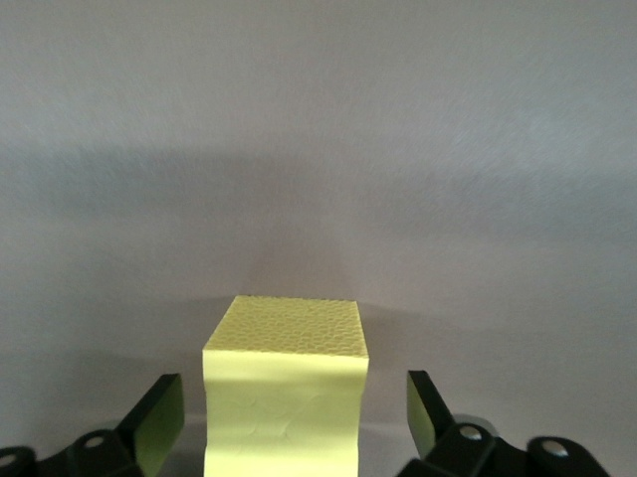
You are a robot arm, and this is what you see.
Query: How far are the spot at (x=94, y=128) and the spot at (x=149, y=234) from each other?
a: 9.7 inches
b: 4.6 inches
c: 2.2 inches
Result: c
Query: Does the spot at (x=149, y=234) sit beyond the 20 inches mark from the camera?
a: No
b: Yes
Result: a
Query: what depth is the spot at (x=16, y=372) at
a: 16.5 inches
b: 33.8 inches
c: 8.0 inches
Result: c
